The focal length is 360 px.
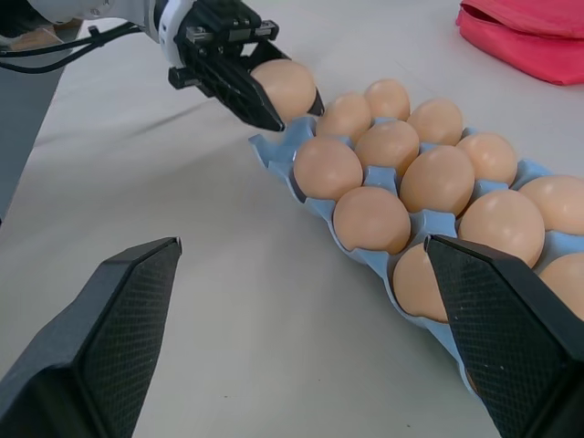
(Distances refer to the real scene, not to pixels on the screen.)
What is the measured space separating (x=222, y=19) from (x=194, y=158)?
0.355 feet

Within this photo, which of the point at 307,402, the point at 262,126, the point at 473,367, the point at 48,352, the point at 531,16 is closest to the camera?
the point at 48,352

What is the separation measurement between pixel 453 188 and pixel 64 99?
0.391 m

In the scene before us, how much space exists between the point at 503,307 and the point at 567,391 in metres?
0.016

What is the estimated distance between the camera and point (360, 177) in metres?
0.215

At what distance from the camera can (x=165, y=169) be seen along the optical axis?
0.285m

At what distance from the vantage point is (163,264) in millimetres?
90

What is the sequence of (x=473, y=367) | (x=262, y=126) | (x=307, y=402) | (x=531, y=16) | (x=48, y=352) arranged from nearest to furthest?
(x=48, y=352)
(x=473, y=367)
(x=307, y=402)
(x=262, y=126)
(x=531, y=16)

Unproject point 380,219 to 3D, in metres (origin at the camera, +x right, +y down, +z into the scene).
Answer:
(0.047, 0.001, 0.183)

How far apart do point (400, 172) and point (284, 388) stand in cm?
14.2

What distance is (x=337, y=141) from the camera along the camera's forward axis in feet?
0.735

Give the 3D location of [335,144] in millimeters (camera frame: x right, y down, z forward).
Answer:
(30, -45, 220)

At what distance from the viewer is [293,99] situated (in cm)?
23.2

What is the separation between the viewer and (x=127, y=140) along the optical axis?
317 mm

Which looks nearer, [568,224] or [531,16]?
[568,224]

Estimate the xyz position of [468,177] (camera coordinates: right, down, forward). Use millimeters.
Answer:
(101, -23, 199)

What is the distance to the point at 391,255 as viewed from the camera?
0.590 feet

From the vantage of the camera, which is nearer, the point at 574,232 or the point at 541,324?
the point at 541,324

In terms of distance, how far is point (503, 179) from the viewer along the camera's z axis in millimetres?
212

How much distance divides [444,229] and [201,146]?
8.17 inches

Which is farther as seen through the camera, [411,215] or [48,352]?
[411,215]

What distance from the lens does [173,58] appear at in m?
0.251

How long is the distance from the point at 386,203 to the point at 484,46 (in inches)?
14.28
